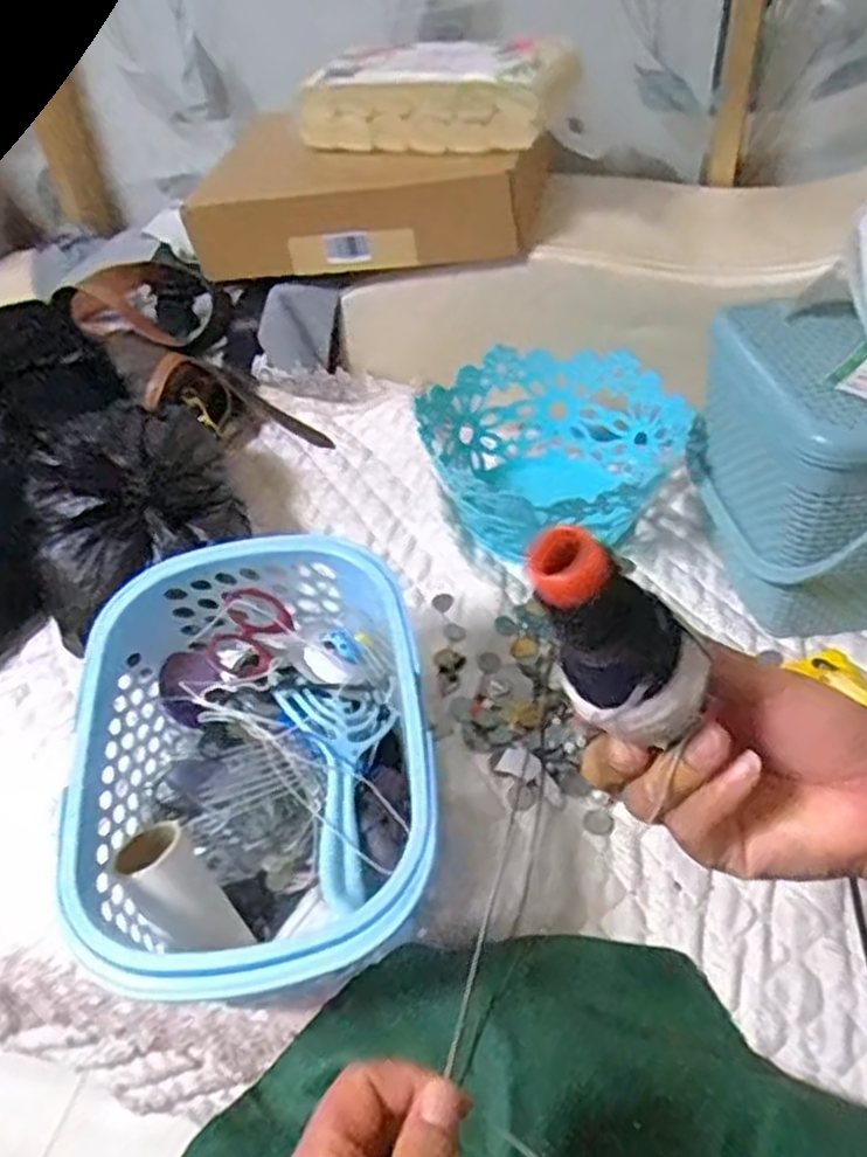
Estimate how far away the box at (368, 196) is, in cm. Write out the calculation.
Edges: (186, 201), (545, 182)
Actual size ≈ 39.5 cm
Size in the image = √((545 - 186)² + (201 - 182)²) = 360 px
Focal length ≈ 870 px
Depth = focal length × actual size / size in the image = 870 × 39.5 / 360 = 95.5 cm
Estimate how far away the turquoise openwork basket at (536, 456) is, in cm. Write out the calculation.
Edges: (414, 418), (693, 418)
Actual size ≈ 26.5 cm
Size in the image = 693 - 414 = 279 px
Depth = focal length × actual size / size in the image = 870 × 26.5 / 279 = 82.6 cm
